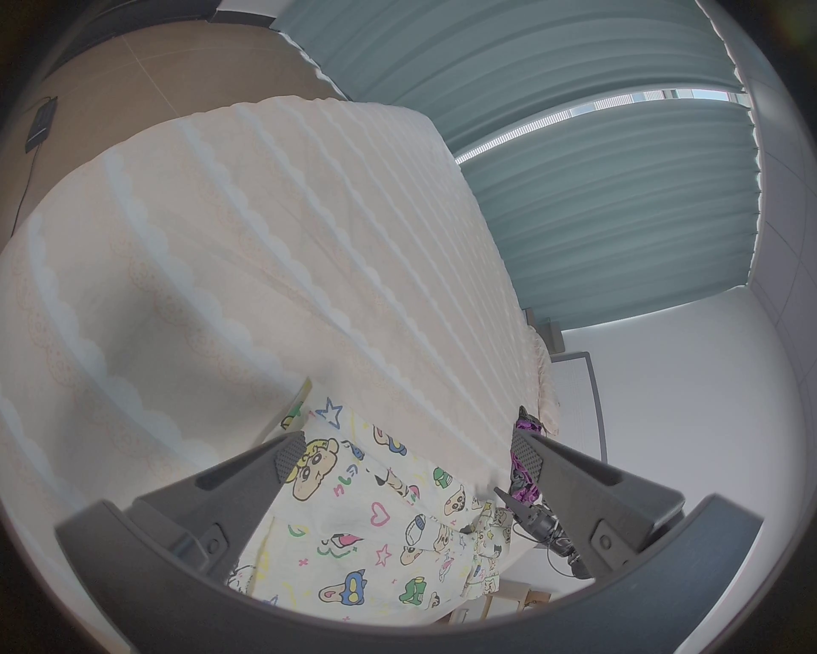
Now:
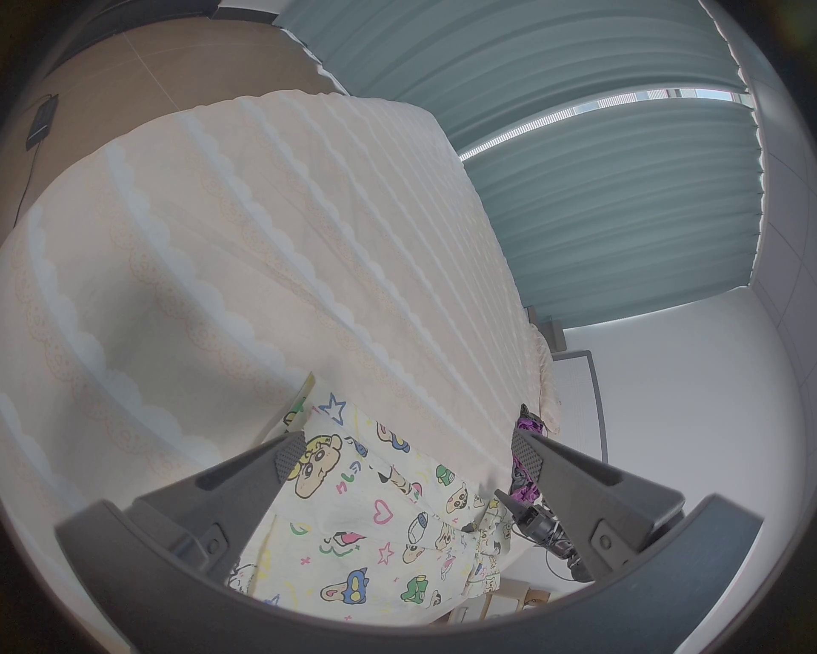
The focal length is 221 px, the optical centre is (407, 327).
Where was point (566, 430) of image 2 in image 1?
[565, 431]
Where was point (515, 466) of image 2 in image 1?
[514, 468]
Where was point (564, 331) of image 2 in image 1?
[563, 333]
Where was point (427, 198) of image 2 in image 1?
[423, 202]
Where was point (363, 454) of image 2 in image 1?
[359, 457]
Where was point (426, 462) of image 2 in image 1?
[423, 465]
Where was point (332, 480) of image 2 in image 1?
[330, 483]
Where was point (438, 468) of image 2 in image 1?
[436, 470]
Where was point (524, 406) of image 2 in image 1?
[522, 408]
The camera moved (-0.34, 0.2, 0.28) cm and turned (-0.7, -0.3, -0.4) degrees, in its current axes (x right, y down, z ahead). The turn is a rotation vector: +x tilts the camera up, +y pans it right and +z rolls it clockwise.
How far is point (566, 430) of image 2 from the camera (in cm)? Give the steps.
Match in image 1: (565, 431)
Lens distortion: too large to triangulate
Depth ~ 132.7 cm
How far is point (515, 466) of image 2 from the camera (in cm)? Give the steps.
Match in image 1: (514, 468)
Lens distortion: too large to triangulate
Depth ~ 57.7 cm
